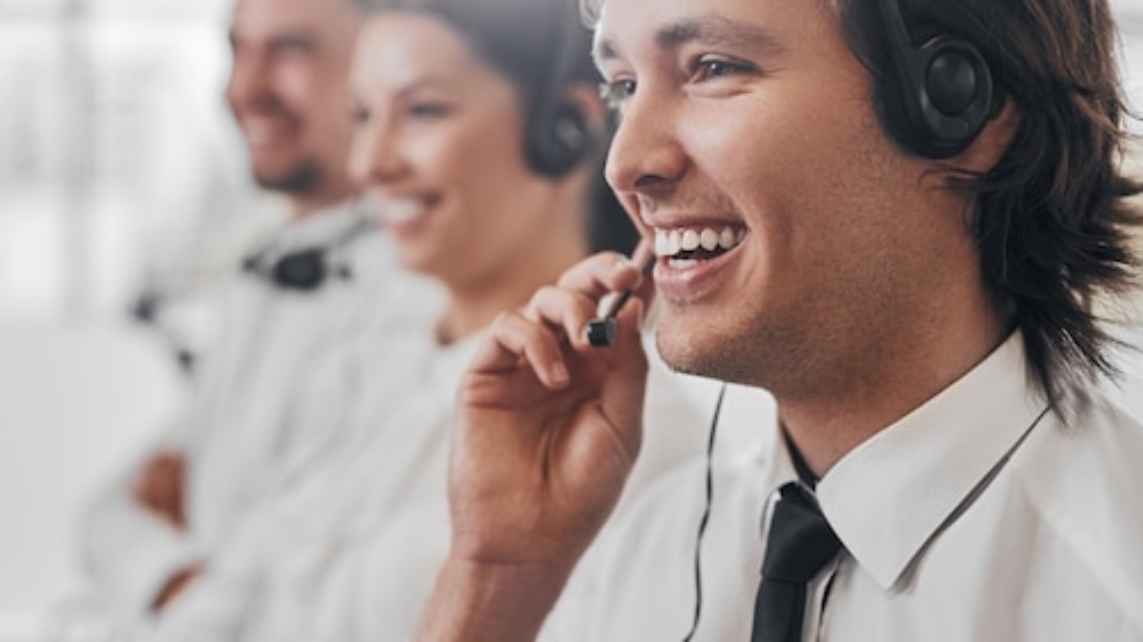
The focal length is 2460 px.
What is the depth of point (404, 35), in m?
1.78
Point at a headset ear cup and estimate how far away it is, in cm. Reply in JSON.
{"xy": [948, 96], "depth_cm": 117.7}
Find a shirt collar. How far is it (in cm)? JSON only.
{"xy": [930, 463], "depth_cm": 122.9}
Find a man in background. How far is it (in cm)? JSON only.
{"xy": [274, 283], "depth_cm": 218.2}
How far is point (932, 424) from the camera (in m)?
1.23
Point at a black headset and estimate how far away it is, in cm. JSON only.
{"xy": [556, 108], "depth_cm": 168.4}
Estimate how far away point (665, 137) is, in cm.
122.0
